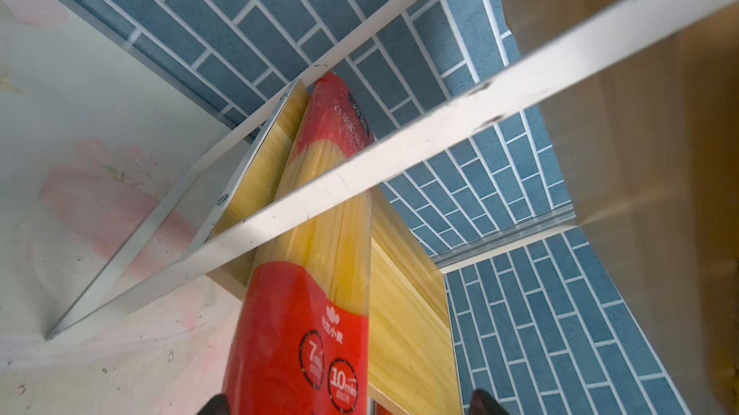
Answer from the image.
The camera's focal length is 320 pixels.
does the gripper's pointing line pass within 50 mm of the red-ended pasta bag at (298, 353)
yes
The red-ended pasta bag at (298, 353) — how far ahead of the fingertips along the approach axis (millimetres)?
26 mm
